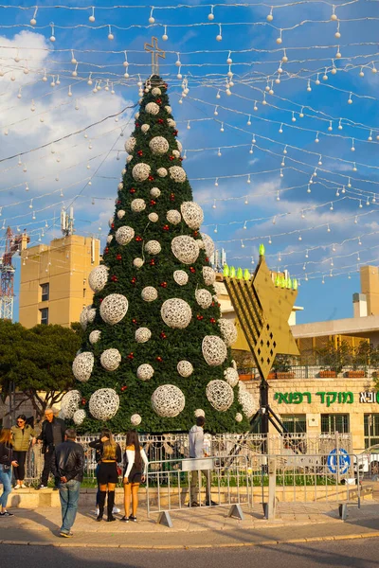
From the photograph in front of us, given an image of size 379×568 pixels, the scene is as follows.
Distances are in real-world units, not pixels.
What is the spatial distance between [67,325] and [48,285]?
224 inches

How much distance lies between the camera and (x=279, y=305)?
21.7 metres

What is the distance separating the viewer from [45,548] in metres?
9.77

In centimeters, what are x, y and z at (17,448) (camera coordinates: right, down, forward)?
(-338, 324, 1433)

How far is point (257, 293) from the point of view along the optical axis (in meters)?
21.2

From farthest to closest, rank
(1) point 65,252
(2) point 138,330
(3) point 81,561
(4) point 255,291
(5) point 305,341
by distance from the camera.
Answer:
(1) point 65,252
(5) point 305,341
(4) point 255,291
(2) point 138,330
(3) point 81,561

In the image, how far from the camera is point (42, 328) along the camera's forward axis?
42250 millimetres

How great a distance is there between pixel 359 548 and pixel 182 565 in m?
2.43

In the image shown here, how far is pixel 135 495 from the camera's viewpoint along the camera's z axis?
40.0 ft

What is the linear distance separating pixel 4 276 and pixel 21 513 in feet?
207

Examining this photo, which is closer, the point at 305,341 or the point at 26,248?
the point at 305,341

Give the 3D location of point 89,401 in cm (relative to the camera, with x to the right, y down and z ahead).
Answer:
(-225, 266, 1642)

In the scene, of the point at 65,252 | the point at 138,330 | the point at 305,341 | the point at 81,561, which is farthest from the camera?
the point at 65,252

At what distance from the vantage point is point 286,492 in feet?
49.8

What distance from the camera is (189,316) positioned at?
16.8 metres

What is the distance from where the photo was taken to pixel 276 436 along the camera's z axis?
57.8 ft

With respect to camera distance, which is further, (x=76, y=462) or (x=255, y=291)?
(x=255, y=291)

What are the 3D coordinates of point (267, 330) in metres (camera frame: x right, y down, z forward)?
(2.29, 1.38, 21.36)

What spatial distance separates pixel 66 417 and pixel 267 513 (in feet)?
22.1

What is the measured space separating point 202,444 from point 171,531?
2217mm

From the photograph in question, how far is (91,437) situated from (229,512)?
4.88 meters

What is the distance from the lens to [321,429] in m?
31.8

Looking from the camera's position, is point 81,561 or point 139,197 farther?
point 139,197
